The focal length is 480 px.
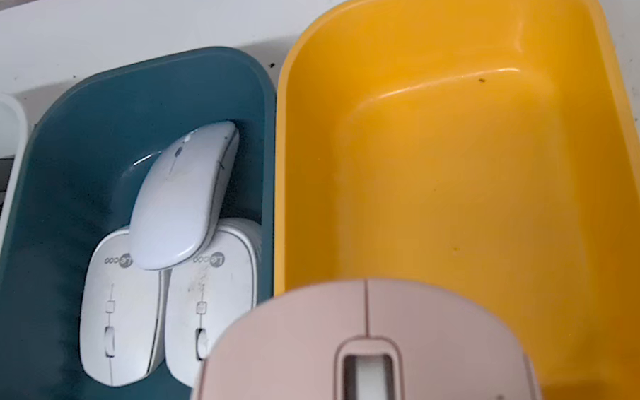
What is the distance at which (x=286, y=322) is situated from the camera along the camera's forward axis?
76mm

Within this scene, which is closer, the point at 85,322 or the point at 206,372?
the point at 206,372

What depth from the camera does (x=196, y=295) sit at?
27.5cm

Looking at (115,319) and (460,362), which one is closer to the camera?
(460,362)

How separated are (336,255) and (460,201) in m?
0.078

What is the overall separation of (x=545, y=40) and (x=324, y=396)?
26.2cm

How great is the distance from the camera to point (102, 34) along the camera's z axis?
46.1 centimetres

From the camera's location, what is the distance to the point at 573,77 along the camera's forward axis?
25.6 cm

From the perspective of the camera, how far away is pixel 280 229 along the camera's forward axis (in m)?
0.233

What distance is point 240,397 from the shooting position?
7.2cm

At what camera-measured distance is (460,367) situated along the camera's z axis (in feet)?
0.234

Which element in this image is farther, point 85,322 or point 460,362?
point 85,322

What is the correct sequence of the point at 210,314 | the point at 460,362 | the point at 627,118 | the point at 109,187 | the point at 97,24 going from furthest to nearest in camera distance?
the point at 97,24 → the point at 109,187 → the point at 210,314 → the point at 627,118 → the point at 460,362

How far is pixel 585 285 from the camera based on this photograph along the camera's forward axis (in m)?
0.229

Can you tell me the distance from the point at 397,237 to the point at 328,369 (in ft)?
0.695

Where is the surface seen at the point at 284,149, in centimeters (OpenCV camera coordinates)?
(-1.6, -2.2, 25.3)

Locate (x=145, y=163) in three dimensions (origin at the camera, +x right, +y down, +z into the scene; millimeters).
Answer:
(-123, -21, 366)

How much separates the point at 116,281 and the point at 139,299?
1.9 centimetres

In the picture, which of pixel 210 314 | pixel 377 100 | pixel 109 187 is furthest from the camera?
pixel 109 187

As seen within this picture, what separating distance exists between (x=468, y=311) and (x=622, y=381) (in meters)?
0.181

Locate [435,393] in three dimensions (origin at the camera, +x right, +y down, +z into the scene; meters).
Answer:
(0.018, 0.028, 0.069)

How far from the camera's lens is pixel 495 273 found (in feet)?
0.819
